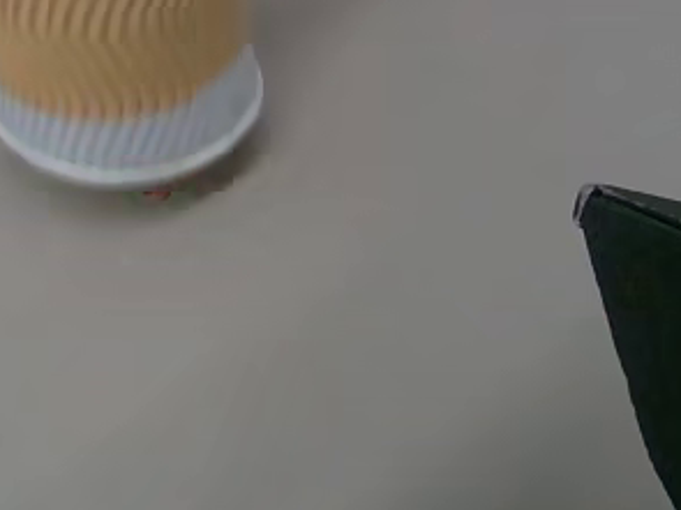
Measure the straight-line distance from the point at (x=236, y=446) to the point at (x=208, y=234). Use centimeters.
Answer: 5.7 cm.
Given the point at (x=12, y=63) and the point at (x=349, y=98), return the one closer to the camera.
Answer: The point at (x=12, y=63).
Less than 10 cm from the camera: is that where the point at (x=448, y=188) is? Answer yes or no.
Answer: No.
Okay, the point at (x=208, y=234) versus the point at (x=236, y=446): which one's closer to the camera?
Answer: The point at (x=236, y=446).
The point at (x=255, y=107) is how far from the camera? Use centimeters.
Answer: 23.2 cm.
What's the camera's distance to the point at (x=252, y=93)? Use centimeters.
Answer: 23.1 cm.
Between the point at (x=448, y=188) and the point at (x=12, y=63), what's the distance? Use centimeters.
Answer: 10.9 cm.
